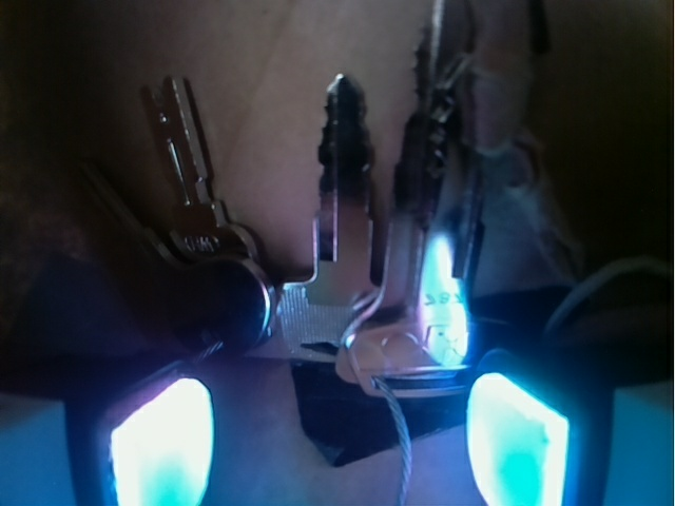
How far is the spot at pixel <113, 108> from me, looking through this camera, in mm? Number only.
65
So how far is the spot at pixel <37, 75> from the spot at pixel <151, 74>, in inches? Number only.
1.2
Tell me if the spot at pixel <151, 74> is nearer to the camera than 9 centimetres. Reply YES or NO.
YES
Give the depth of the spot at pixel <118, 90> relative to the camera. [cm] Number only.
6.3
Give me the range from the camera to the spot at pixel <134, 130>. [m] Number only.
0.066
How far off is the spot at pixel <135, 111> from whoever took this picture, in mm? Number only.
64
